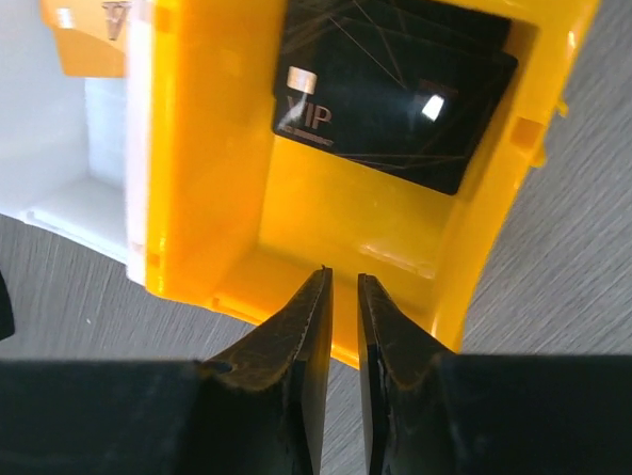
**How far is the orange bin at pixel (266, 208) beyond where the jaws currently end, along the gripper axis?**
Roughly 3.3 in.

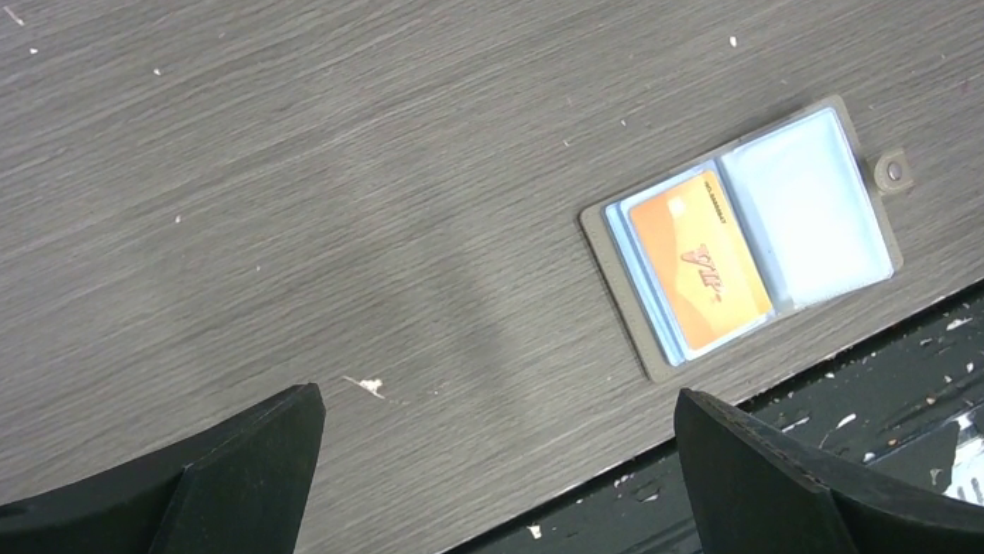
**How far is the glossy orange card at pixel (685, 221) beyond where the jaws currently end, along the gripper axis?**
Roughly 6.8 in.

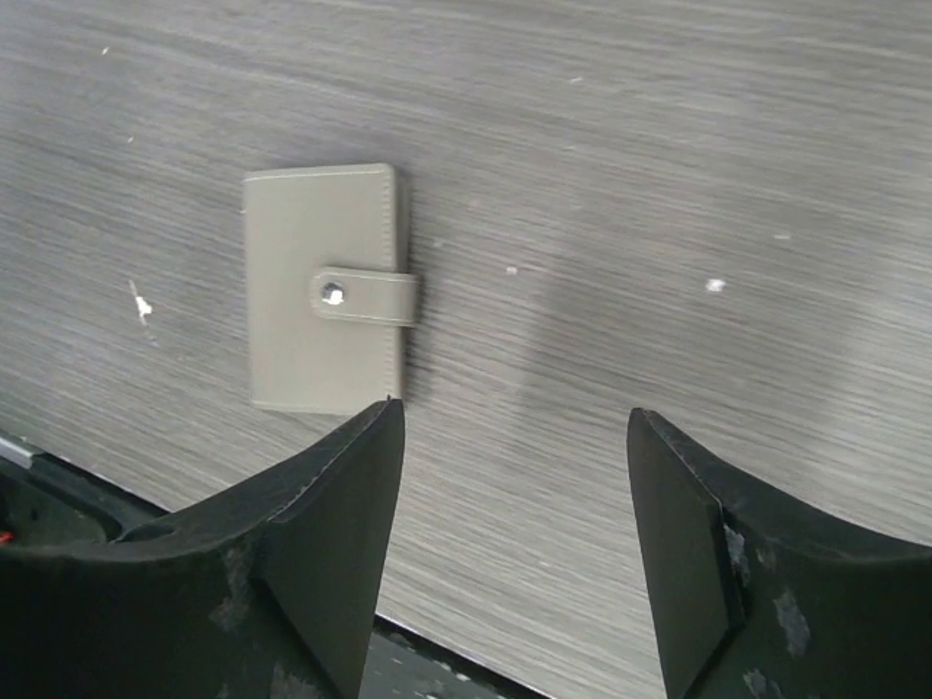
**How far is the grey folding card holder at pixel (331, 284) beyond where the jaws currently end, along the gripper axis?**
Roughly 4.3 in.

